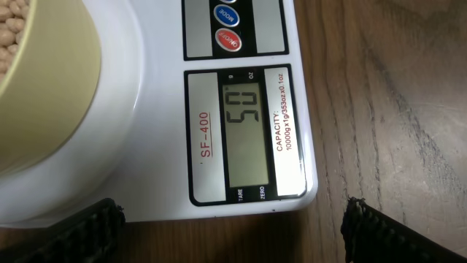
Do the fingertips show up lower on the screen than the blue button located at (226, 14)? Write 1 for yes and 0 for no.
1
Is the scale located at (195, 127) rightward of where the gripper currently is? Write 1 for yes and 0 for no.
0
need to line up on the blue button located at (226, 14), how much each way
Left by 4 mm, then up by 73 mm
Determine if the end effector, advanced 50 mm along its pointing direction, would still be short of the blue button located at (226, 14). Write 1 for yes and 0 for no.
1
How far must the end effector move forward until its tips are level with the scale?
Around 36 mm
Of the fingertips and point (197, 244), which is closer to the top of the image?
The fingertips
